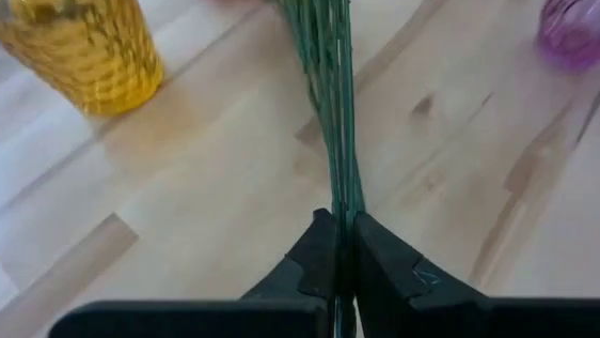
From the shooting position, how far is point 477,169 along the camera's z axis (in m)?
0.18

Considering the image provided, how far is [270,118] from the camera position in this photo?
207 mm

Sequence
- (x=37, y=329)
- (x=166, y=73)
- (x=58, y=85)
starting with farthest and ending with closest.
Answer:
(x=166, y=73)
(x=58, y=85)
(x=37, y=329)

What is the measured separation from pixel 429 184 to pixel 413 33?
0.11 m

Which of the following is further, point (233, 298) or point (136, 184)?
point (136, 184)

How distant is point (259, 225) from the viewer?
0.18m

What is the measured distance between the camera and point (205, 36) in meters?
0.24

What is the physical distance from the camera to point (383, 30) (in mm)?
236

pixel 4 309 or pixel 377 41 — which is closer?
pixel 4 309

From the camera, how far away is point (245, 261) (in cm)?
16.9

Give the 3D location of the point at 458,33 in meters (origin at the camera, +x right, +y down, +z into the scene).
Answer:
(0.109, -0.093, 0.231)

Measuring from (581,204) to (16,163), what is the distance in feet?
1.01

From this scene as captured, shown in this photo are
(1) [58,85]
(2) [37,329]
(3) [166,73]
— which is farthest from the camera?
(3) [166,73]

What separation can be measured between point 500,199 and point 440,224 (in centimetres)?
3.6

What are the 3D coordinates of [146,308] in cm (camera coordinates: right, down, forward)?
(-1.6, 1.4, 3.6)

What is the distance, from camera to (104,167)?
0.644 ft

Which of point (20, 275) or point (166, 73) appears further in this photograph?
point (166, 73)

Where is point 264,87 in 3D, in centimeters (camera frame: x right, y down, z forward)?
(-2.2, -5.1, 21.8)

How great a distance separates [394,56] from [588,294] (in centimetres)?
16.6

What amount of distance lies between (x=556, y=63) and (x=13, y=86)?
35.1 cm

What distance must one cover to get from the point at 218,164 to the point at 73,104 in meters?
0.10

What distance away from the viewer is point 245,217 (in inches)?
7.06

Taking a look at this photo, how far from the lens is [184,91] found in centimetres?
21.9
